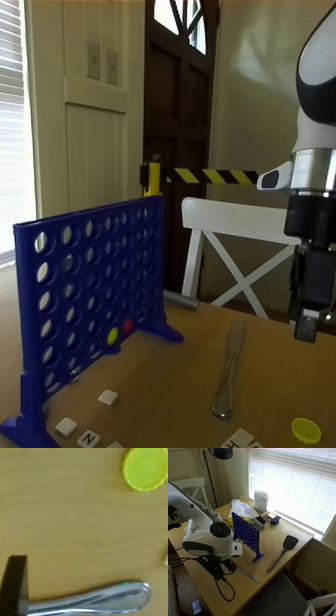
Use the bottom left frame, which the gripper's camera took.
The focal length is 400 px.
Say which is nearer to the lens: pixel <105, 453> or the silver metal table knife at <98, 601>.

It's pixel <105, 453>.

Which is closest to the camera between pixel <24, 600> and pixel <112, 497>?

Pixel <24, 600>, I think.

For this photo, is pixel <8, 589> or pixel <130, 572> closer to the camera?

The nearer one is pixel <8, 589>.

